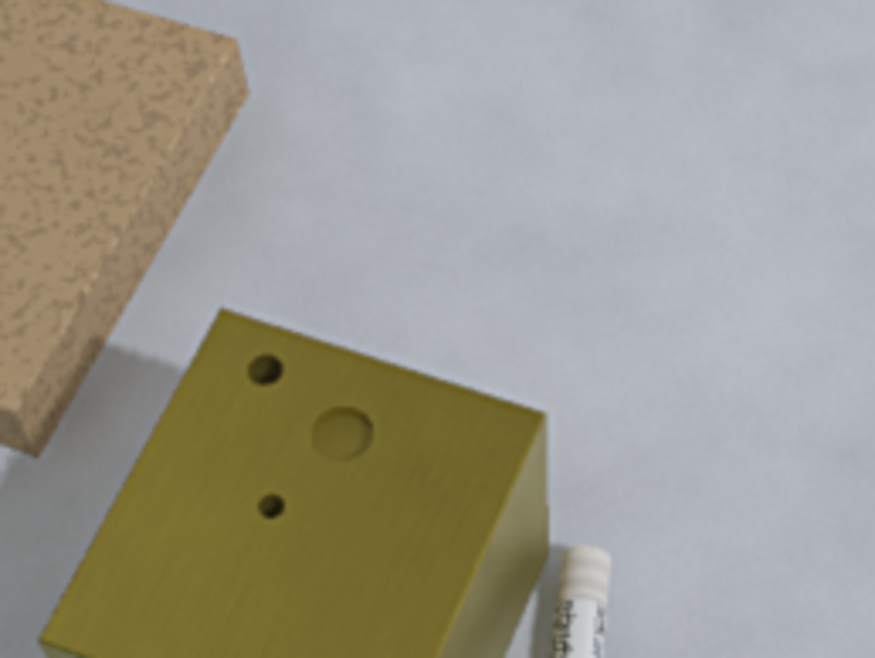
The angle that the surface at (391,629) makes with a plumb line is 90 deg.
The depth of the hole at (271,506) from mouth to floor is 0.7 cm.
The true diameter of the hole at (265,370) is 0.6 cm.
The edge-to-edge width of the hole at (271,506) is 0.5 cm.
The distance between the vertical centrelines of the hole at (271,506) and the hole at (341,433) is 1.8 cm.
